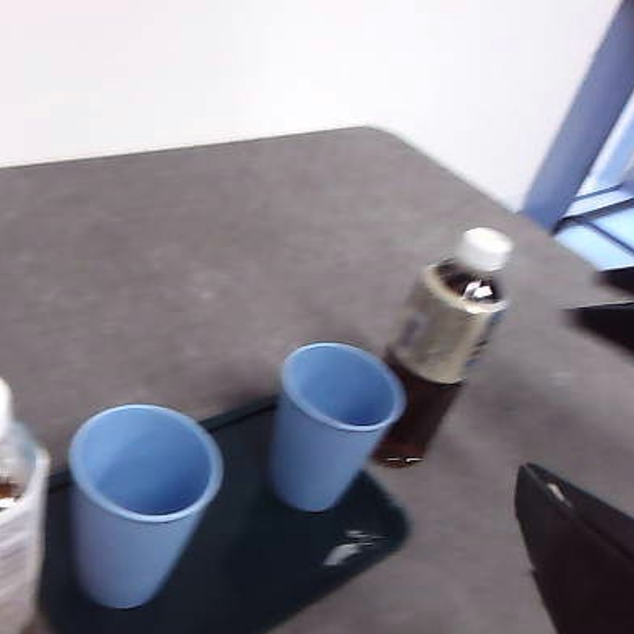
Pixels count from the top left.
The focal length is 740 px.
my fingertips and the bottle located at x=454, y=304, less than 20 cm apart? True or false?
false
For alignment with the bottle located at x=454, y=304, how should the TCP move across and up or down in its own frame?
right by 14.5 cm, then down by 10.4 cm
